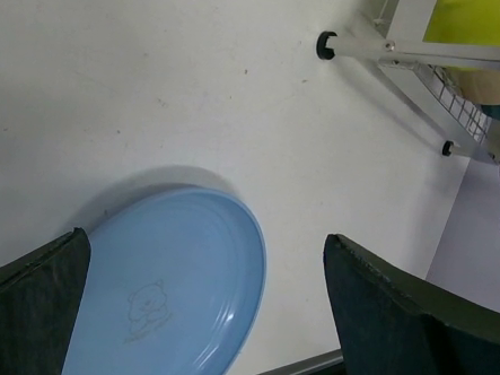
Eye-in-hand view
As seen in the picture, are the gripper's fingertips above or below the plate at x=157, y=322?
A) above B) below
A) above
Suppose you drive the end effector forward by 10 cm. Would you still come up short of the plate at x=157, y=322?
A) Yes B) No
B) No
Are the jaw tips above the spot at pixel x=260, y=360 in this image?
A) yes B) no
A) yes
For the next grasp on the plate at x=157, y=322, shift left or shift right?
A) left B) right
A) left
